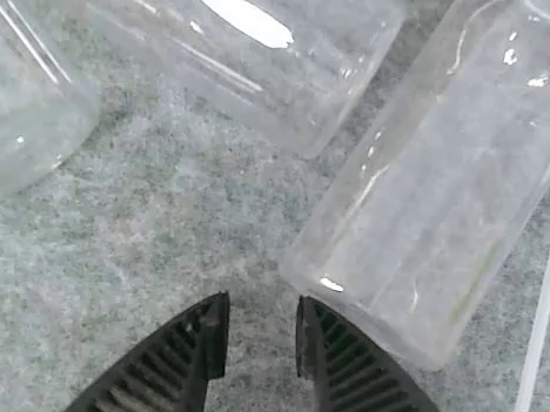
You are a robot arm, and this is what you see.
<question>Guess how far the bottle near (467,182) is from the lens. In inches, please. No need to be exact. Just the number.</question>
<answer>6</answer>
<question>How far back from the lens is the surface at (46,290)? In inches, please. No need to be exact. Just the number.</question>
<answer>5</answer>
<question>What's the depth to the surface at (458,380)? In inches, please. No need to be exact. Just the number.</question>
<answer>5</answer>
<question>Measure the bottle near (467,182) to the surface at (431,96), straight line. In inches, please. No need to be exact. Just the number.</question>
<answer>1</answer>
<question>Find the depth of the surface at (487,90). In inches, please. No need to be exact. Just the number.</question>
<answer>6</answer>
